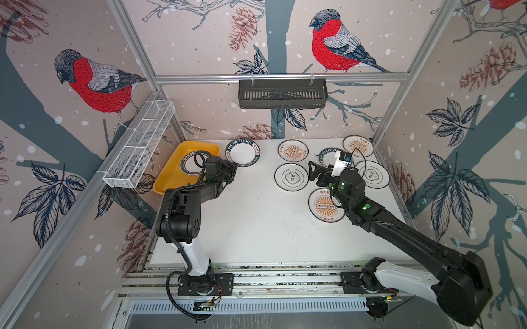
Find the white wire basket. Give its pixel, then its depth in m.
(130, 160), 0.735 m
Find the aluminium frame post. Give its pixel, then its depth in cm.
(165, 96), 101.2 cm
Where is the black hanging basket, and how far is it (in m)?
(266, 95), 1.072 m
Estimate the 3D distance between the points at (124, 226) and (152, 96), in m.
0.574
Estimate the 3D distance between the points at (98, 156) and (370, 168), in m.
1.199
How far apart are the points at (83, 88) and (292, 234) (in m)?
0.907
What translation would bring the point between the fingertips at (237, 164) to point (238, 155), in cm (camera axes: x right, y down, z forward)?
0.1, -4.6, 3.7
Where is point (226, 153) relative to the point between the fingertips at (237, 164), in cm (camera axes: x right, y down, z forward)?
-5.5, -5.5, 2.2
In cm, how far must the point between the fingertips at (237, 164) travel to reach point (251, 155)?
9.0
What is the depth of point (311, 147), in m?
1.189
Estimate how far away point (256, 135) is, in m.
1.239
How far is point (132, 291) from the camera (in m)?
0.741
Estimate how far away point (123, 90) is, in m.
0.780
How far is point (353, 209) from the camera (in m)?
0.588
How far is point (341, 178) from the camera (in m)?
0.579
